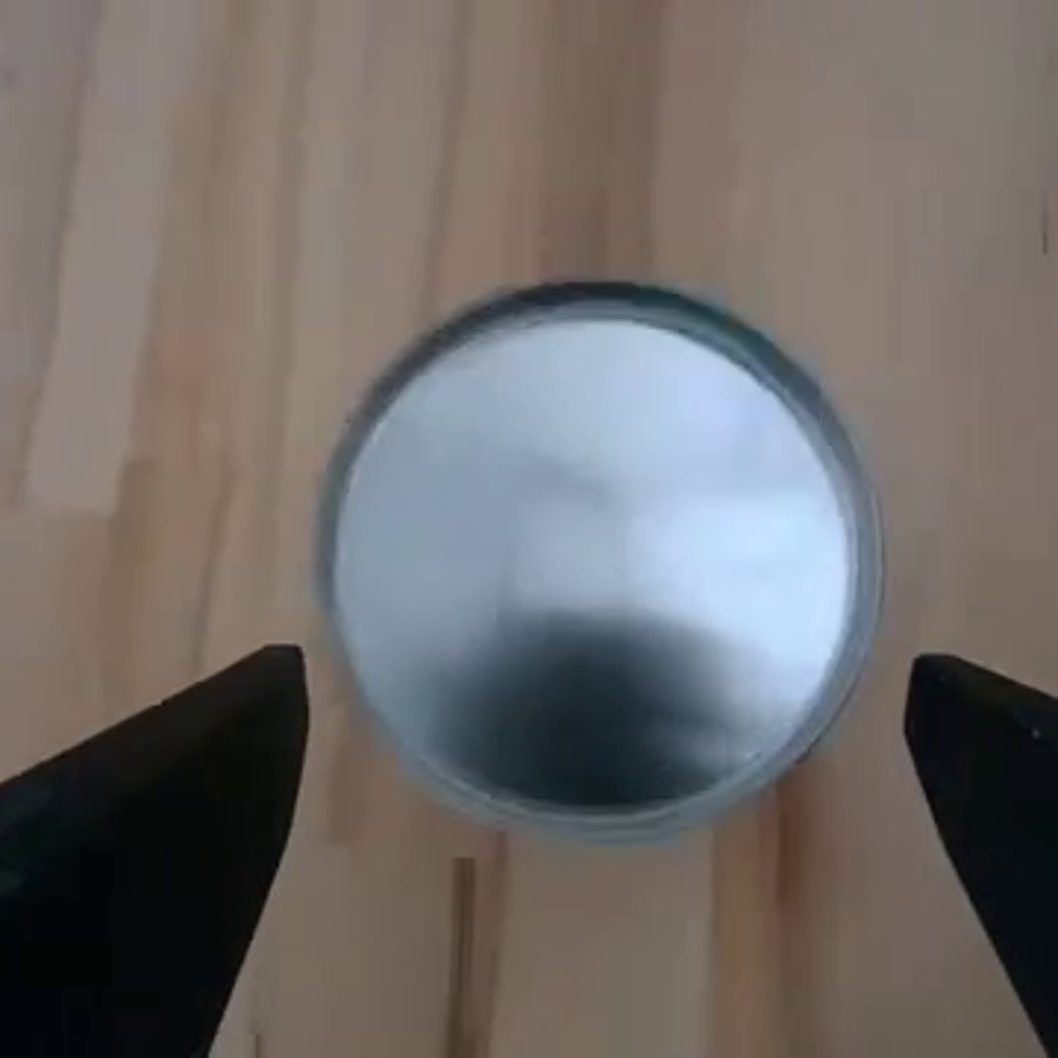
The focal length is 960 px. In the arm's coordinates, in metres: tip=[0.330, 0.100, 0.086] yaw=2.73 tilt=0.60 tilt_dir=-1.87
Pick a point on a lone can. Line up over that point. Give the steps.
Lone can: pixel (598, 545)
Spot straight below the gripper: (631, 707)
Gap right in the picture ≈ -0.004 m
Gap up in the picture ≈ 0.019 m
Picture right, in the arm's axes = (cos(yaw), sin(yaw)) = (cos(2.73), sin(2.73)) = (-0.916, 0.400)
Picture up, in the arm's axes = (-sin(yaw), cos(yaw)) = (-0.400, -0.916)
Move = gap right × picture right + gap up × picture up = -0.004 × (-0.916, 0.400) + 0.019 × (-0.400, -0.916) = (-0.004, -0.019) m
New position = tip + move = (0.330, 0.100) + (-0.004, -0.019) = (0.326, 0.081) m
Distance to move = √((-0.004)² + (-0.019)²) = 0.019 m
Lined up before the move (within 0.02 m)? 0.019 < 0.02, so yes
